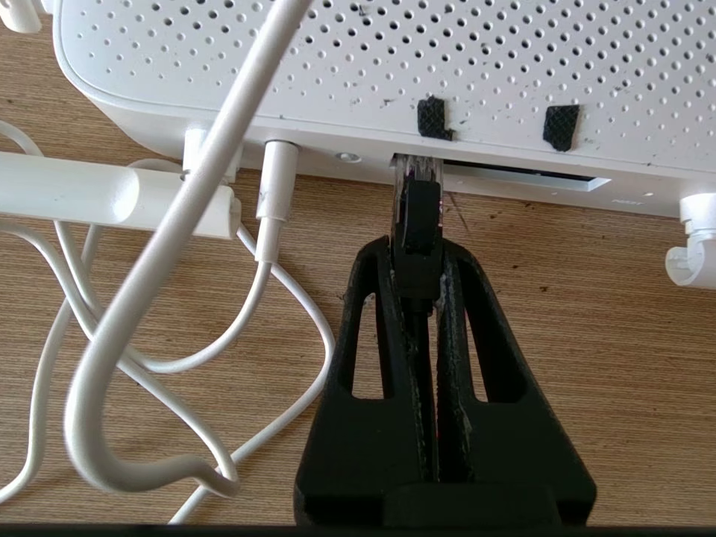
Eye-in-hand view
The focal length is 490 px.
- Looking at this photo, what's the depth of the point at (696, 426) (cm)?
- 14cm.
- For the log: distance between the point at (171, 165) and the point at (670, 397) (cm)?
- 16cm.
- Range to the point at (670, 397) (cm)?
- 14cm.
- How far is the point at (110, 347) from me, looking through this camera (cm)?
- 5cm.
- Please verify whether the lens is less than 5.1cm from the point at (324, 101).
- No.
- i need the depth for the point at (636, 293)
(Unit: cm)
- 14cm.
